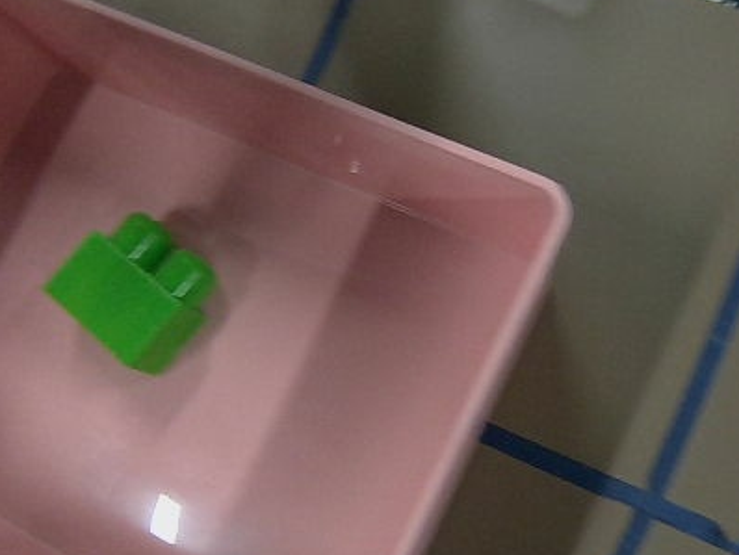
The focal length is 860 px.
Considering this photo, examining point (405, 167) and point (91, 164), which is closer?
point (405, 167)

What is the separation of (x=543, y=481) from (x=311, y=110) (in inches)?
7.55

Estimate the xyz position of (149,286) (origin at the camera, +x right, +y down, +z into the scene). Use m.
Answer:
(-0.101, 0.004, 0.410)

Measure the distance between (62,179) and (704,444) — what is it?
35.4 cm

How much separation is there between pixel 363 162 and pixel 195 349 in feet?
0.43

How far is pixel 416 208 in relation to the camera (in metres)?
0.41

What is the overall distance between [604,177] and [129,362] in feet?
0.78

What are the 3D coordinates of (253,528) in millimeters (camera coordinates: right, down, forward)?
(-54, 117, 410)

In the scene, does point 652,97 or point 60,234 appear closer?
point 652,97

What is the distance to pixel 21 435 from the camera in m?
0.45

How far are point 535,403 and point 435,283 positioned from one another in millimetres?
74

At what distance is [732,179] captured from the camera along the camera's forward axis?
39.2cm

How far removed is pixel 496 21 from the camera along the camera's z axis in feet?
1.44

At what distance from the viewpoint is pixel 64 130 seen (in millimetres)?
486

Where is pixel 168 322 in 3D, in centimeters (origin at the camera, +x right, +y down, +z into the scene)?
(-9.2, 2.0, 40.5)

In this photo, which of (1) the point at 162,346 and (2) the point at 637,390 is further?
(1) the point at 162,346

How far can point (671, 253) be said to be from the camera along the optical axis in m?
0.39

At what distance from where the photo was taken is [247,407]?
424 mm

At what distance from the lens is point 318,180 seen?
1.446 feet

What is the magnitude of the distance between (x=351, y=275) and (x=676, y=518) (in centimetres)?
18.7

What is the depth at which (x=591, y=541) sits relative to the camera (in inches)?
14.68

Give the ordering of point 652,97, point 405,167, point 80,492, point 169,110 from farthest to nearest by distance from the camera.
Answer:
point 169,110
point 80,492
point 652,97
point 405,167

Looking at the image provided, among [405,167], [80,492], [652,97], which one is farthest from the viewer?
[80,492]
